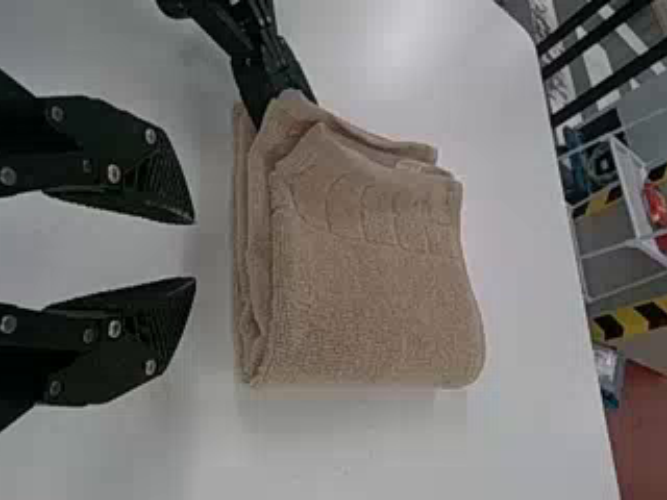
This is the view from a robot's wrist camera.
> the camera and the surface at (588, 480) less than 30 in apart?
Yes.
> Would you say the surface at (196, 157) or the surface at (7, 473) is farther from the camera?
The surface at (196, 157), by depth.
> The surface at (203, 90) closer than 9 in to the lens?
No.
